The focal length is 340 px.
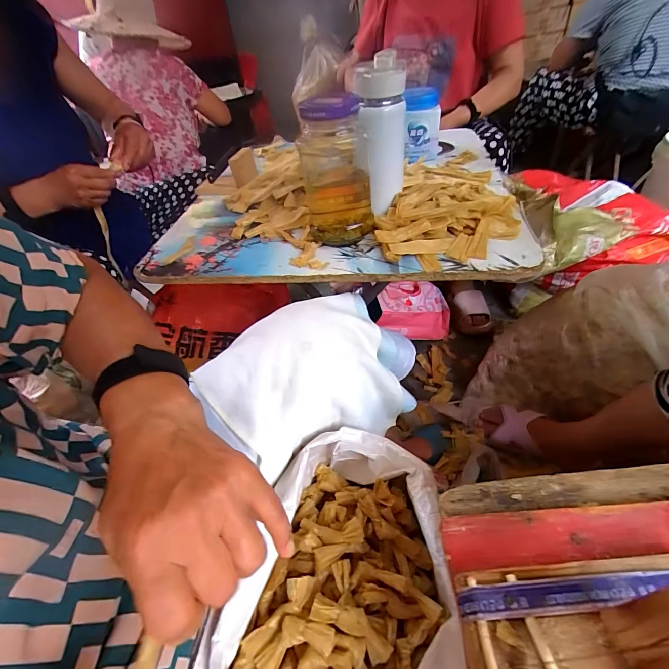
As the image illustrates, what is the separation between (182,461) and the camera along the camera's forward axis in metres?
0.21

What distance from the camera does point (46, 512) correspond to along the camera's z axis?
0.22 metres

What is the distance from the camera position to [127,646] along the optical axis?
9.75 inches

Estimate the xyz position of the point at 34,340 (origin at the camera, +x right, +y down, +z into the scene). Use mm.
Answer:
(-236, 5, 271)

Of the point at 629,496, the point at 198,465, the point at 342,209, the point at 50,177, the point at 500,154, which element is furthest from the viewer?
the point at 500,154

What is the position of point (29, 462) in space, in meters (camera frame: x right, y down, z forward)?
(-0.195, 0.082, 0.220)

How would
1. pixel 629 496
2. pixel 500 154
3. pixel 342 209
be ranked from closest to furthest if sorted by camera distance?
pixel 629 496 → pixel 342 209 → pixel 500 154

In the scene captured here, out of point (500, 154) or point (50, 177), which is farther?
point (500, 154)

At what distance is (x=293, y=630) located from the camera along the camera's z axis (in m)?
0.32

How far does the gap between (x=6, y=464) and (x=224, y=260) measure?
1.168ft

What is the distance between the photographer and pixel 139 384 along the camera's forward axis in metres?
0.24

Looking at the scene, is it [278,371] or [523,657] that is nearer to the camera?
[523,657]

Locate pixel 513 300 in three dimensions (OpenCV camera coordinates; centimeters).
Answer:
(55.5, -10.4, 106.7)

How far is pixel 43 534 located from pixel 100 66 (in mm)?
1474

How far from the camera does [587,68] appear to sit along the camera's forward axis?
1447mm

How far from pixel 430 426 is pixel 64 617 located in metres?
0.67

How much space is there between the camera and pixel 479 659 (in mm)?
208

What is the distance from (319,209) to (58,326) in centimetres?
35.2

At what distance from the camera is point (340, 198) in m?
0.50

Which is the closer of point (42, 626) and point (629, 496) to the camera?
point (42, 626)

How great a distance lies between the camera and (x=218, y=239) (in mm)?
557

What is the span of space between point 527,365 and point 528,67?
1.88 metres

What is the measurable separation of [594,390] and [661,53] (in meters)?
1.34
